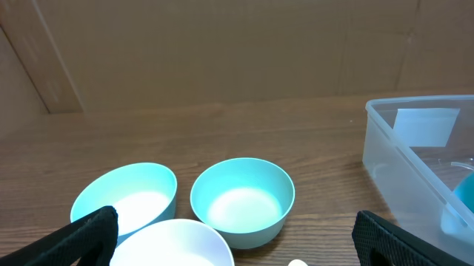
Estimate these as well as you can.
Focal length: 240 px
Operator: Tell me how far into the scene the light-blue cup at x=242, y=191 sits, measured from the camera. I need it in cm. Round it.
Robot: roughly 33 cm
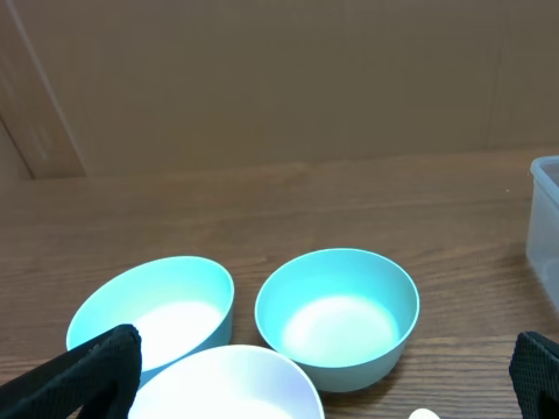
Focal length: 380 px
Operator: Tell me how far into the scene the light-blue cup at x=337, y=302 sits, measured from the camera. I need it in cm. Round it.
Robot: roughly 33 cm
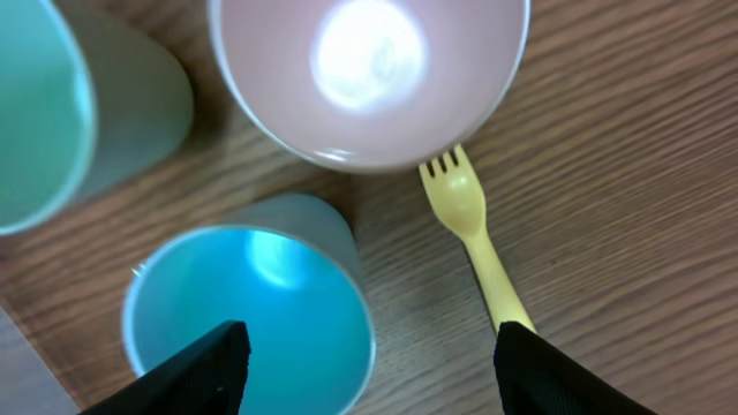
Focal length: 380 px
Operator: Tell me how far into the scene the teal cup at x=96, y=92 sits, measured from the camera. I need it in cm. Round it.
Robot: roughly 10 cm
